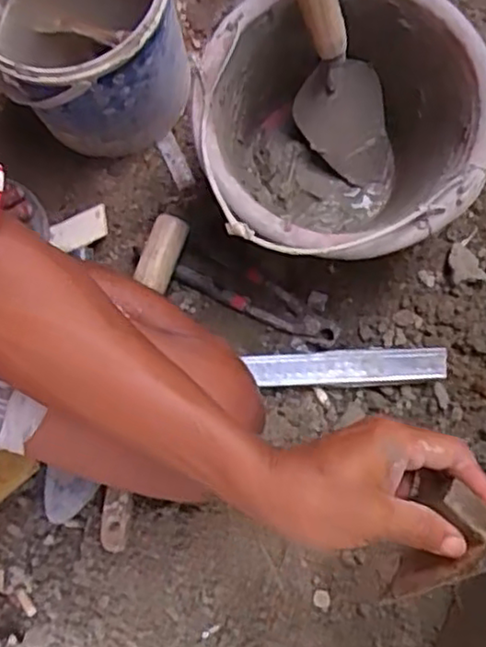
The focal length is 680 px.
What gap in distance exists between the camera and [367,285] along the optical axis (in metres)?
0.686

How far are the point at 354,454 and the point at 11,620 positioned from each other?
0.479 m

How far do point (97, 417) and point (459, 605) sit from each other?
0.444 metres

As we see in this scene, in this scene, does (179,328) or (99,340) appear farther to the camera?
(179,328)

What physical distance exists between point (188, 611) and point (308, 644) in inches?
4.92

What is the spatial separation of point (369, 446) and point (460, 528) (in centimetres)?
7.1

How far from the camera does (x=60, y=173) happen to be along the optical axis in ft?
2.369

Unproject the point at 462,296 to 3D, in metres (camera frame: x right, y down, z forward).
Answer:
(0.210, -0.026, 0.663)

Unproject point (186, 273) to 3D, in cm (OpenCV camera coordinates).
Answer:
(-5.7, -5.0, 67.6)

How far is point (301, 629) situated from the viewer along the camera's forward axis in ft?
2.260

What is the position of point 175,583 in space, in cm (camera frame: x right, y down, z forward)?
(-6.4, 24.2, 65.5)

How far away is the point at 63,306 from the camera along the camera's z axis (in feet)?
1.303

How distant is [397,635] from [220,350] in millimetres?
363

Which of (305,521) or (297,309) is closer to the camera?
(305,521)

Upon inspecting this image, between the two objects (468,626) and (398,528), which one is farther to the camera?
(468,626)

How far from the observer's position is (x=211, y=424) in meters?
0.400

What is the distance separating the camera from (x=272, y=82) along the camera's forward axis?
0.672 meters

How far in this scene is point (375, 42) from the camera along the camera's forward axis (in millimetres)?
626

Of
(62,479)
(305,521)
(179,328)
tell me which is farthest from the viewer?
(62,479)

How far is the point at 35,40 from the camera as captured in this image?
639 millimetres

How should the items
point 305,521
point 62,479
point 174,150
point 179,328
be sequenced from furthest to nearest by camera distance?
point 174,150
point 62,479
point 179,328
point 305,521

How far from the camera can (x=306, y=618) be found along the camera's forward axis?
69.0cm

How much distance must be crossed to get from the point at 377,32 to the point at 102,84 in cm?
25.7
